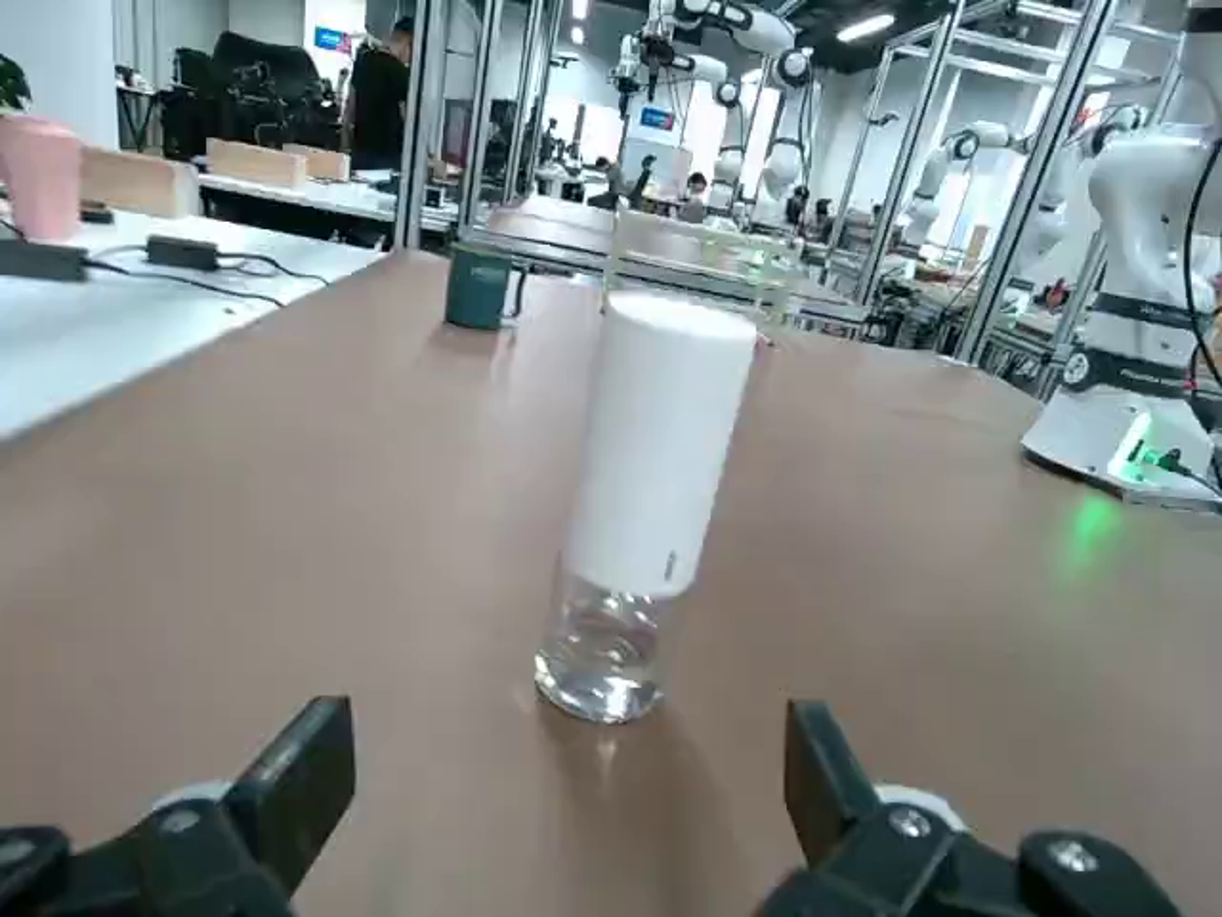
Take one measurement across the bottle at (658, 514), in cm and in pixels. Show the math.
Actual span: about 5.4 cm
Endpoints: (577, 494), (705, 526)
Apparent span = sqrt((705 - 577)^2 + (526 - 494)^2) = 132 px
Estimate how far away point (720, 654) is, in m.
0.401
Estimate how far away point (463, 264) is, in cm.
95.3
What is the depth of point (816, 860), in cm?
11.4
